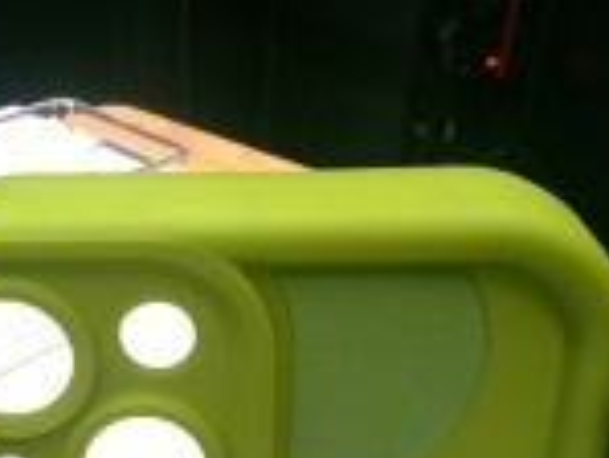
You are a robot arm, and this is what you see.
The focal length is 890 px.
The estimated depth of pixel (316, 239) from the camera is 3.1 inches.
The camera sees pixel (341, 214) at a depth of 3.2 inches.
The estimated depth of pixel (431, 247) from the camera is 3.2 inches.
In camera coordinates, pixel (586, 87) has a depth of 71.6 inches.
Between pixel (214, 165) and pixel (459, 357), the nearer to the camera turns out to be pixel (459, 357).
